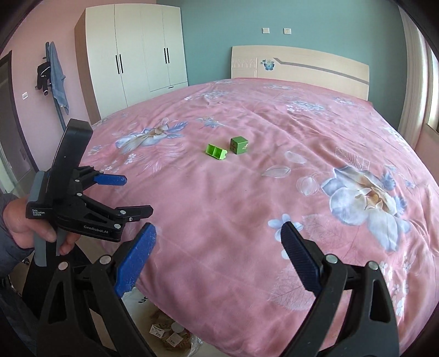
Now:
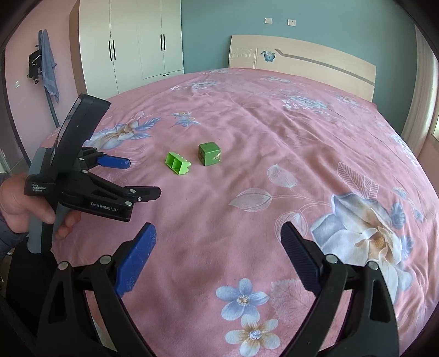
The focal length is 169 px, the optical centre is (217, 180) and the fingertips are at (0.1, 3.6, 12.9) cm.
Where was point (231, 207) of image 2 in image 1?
[264, 176]
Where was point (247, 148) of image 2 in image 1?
[266, 141]
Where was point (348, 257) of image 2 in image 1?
[351, 204]
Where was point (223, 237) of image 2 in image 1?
[263, 192]
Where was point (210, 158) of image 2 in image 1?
[240, 148]
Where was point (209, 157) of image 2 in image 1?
[240, 147]
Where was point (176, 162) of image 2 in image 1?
[217, 150]
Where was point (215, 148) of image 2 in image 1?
[244, 140]
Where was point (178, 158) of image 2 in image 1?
[217, 147]
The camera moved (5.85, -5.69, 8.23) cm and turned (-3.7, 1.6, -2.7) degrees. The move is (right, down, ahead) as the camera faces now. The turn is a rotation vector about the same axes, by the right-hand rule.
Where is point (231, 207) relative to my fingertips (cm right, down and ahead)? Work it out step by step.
Same point in image 1: (264, 176)
Lens distortion: small
Corrected for the turn = (264, 176) rotated by (3.7, -1.6, 2.7) degrees = (259, 167)
Parallax in y = 167 − 207 = -40 px
Pixels from centre = 167 − 180 = -13 px
Depth = (focal length × move down − pixels from centre × move ahead) / parallax = (169 × (-5.69) − (-13) × 8.23) / (-40) = (-961.61 − (-106.99)) / (-40) = -854.62 / (-40) = 21.4 cm
Right of the camera ≈ 1.8 cm
Down from the camera ≈ 3.6 cm
From the fingertips = (right, down, depth) − fingertips = (1.8, 3.6, 21.4) − (0.1, 3.6, 12.9) = (1.7, 0.0, 8.5) cm
Between the fingers? no
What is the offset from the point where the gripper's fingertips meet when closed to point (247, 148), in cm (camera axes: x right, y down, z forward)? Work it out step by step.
Same point in image 1: (266, 141)
Lens distortion: too large to triangulate
Depth by eye ≈ 32.2 cm
Right of the camera ≈ 5.9 cm
Down from the camera ≈ -6.1 cm
From the fingertips = (right, down, depth) − fingertips = (5.9, -6.1, 32.2) − (0.1, 3.6, 12.9) = (5.8, -9.7, 19.3) cm
Between the fingers? no
